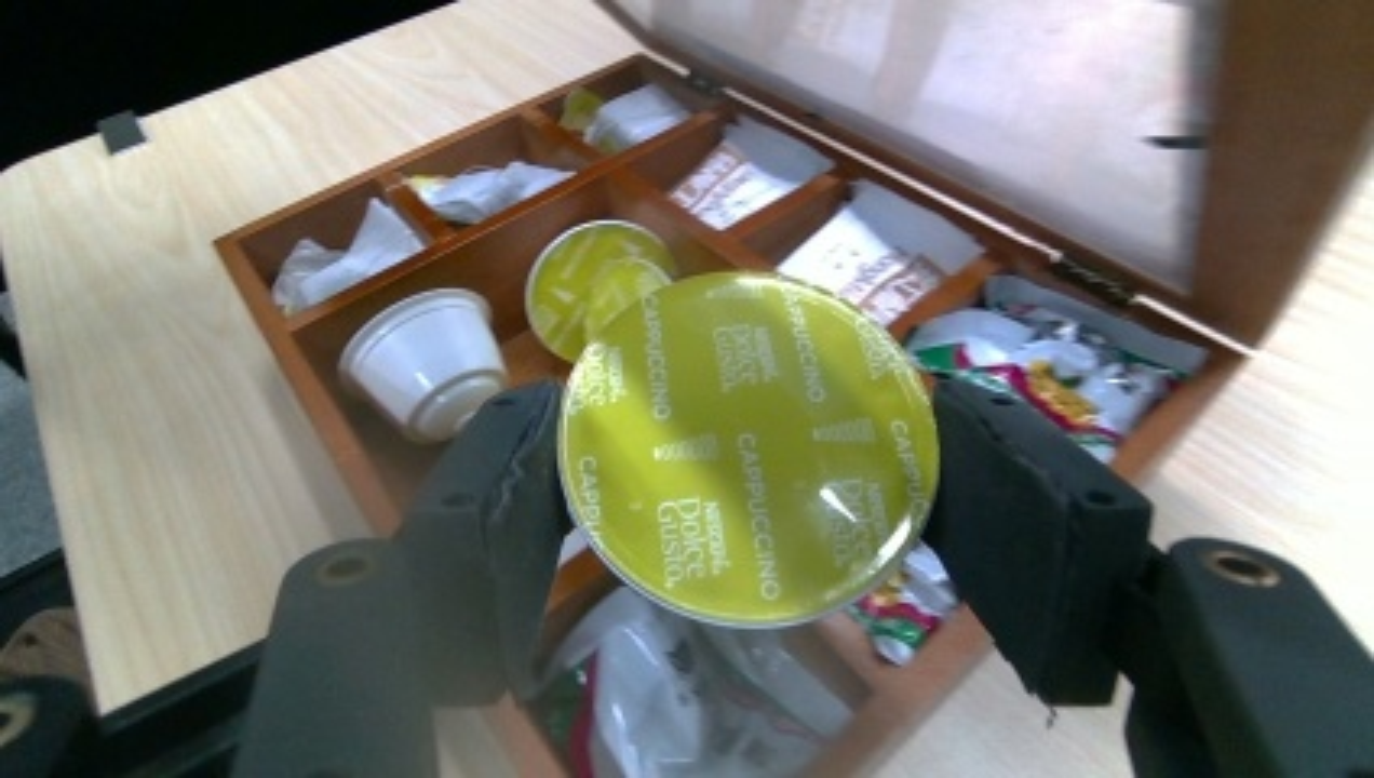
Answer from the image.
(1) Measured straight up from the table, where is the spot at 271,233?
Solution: Its height is 4.8 centimeters.
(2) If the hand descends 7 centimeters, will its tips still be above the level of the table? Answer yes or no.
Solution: yes
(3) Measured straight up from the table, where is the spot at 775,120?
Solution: Its height is 5.2 centimeters.
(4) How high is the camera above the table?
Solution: The camera is at 19.5 centimeters.
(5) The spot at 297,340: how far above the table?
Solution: Its height is 4.9 centimeters.
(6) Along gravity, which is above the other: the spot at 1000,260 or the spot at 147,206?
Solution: It's the spot at 1000,260.
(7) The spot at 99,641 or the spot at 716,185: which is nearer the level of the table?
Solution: The spot at 99,641 is lower.
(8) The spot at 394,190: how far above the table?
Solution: It's 5.2 centimeters up.
